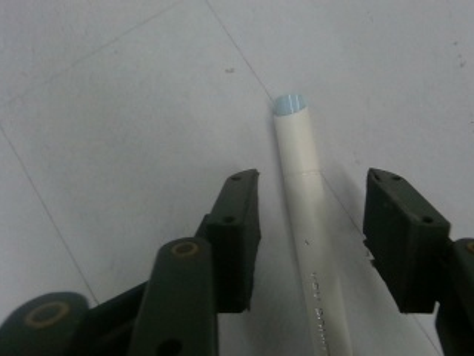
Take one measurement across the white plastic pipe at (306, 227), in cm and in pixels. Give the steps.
Physical size ≈ 1.3 cm
Edges: (290, 230), (326, 224)
Size in the image = √((326 − 290)² + (230 − 224)²) = 36 px
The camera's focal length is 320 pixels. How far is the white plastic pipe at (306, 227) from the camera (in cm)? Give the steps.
Depth = focal length × physical size ÷ size in the image = 320 × 1.3 ÷ 36 = 11.6 cm
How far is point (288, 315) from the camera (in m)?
0.117
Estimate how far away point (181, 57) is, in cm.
12.4
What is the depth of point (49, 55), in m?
0.124
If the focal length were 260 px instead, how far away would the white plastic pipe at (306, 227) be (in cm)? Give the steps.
Depth = focal length × physical size ÷ size in the image = 260 × 1.3 ÷ 36 = 9.4 cm
